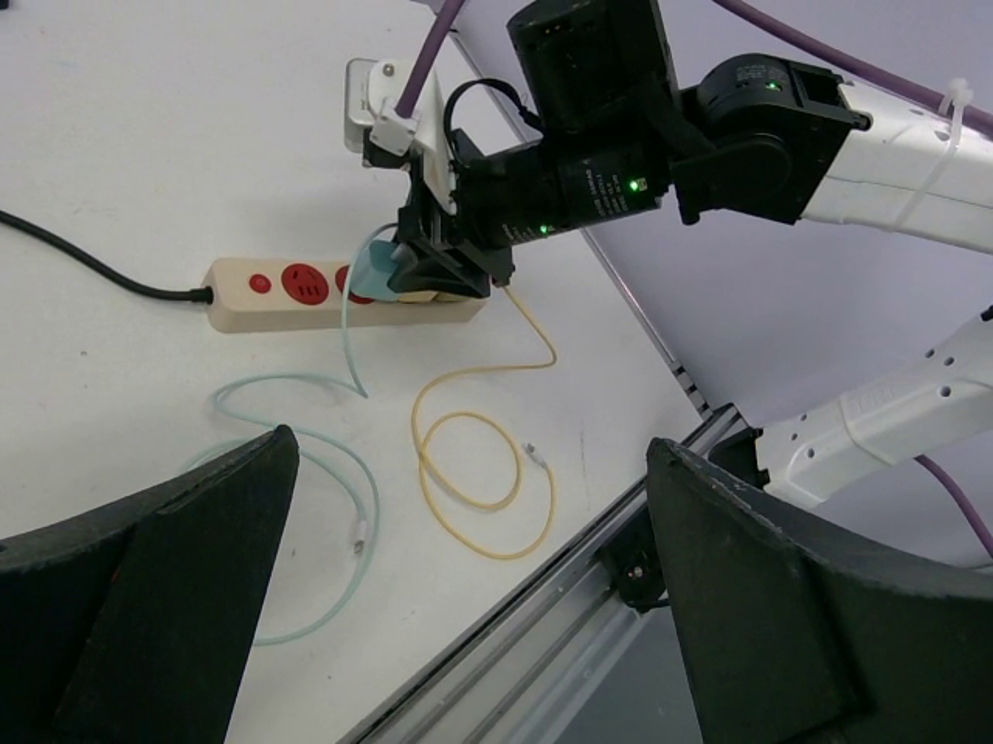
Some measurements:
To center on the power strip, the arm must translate left.
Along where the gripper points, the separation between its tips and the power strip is 9 inches.
